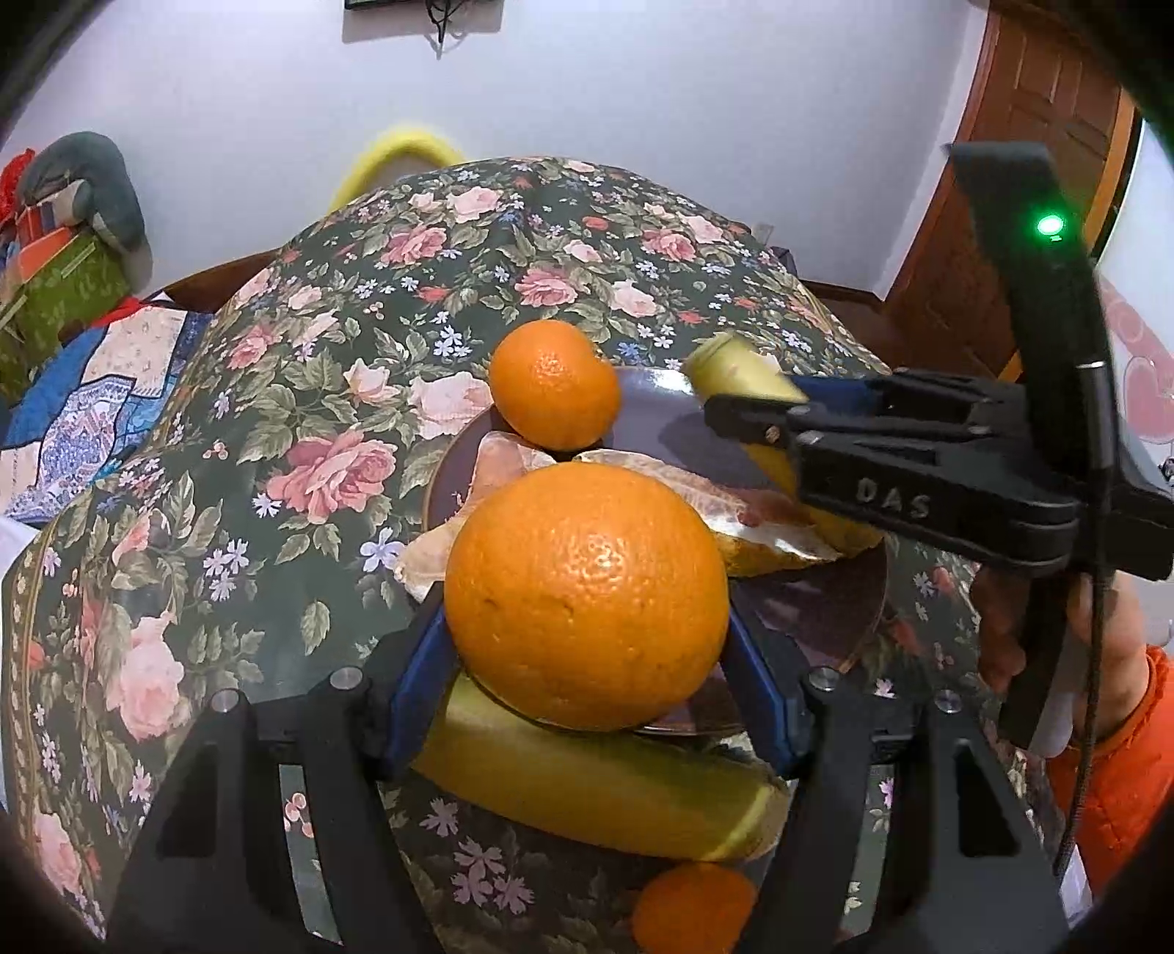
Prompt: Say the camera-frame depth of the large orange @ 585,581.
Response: around 3.1 in

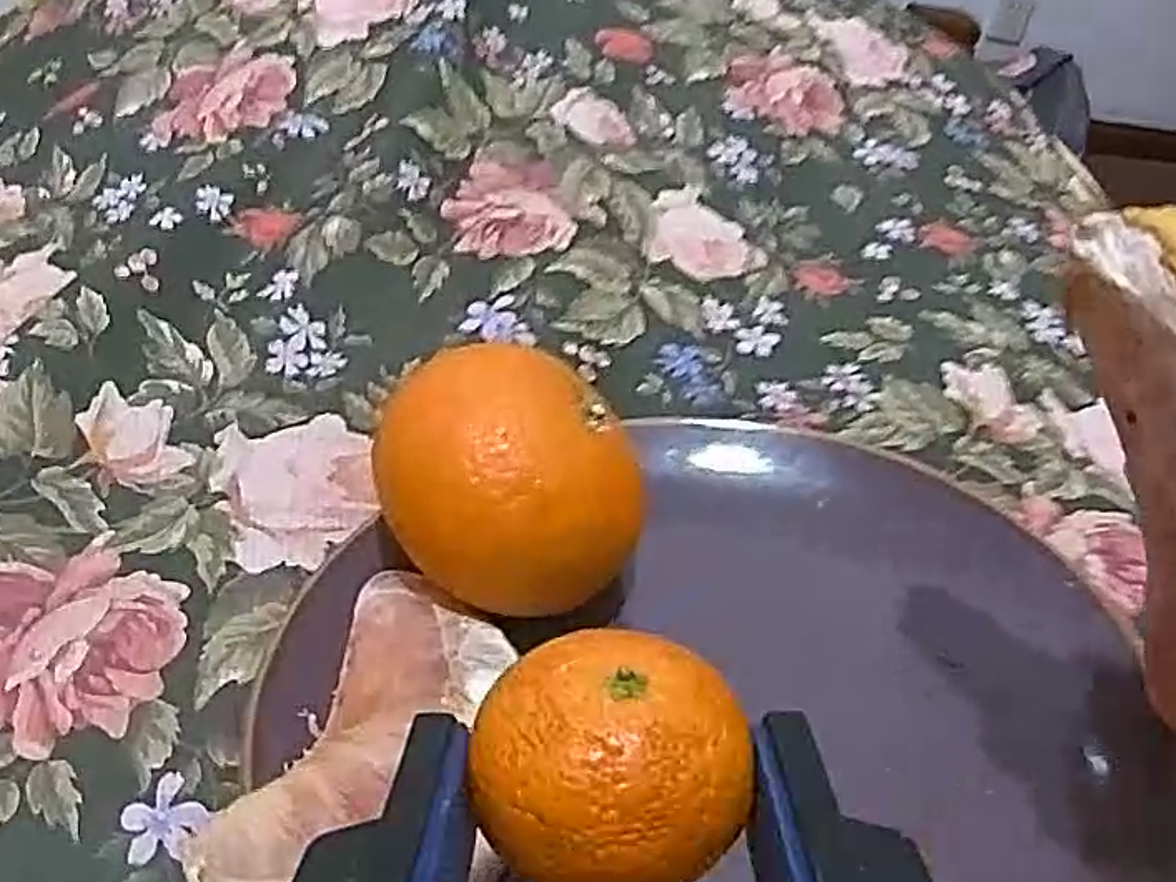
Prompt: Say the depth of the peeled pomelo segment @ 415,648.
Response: around 8.2 in

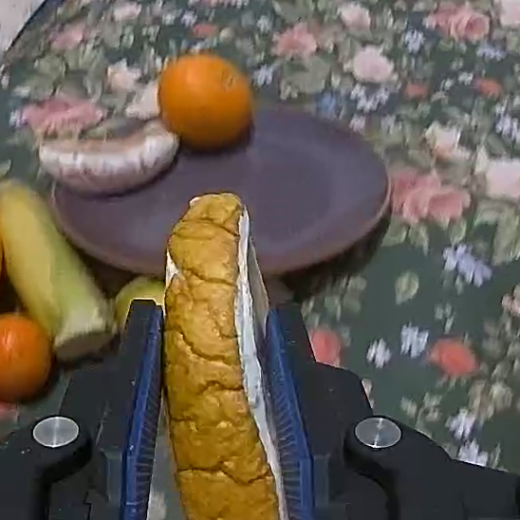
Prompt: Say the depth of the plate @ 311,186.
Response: around 13.5 in

